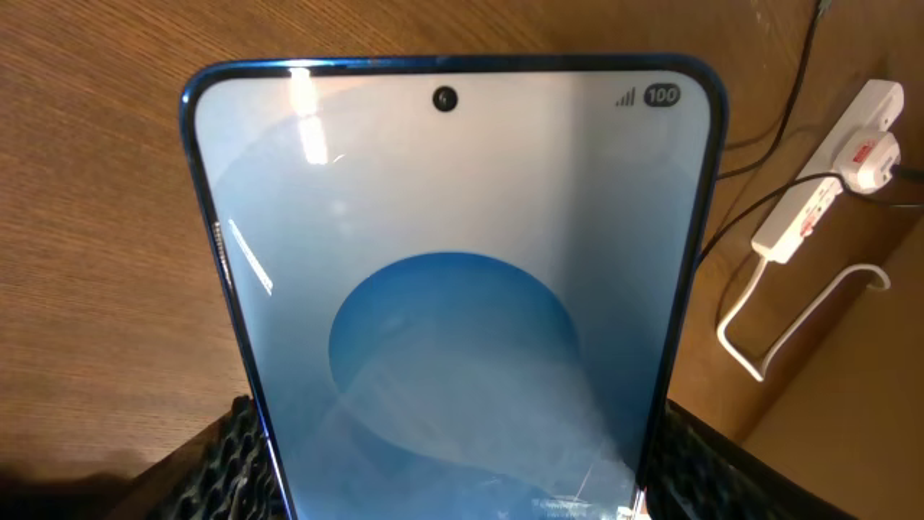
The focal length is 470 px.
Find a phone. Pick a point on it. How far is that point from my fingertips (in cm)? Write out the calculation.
Where the fingertips would meet: pixel (457, 427), depth: about 9.5 cm
Phone: pixel (454, 201), depth: about 7.0 cm
Forward = object depth - fingertip depth = 7.0 - 9.5 = -2.5 cm
Right of the fingertips: about 0.0 cm
Down from the fingertips: about -4.3 cm
Distance = sqrt(forward^2 + right^2 + down^2) = sqrt((-2.5)^2 + 0.0^2 + (-4.3)^2) = 5.0 cm
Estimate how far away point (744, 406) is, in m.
0.753
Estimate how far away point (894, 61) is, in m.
0.493
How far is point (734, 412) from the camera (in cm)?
74.5
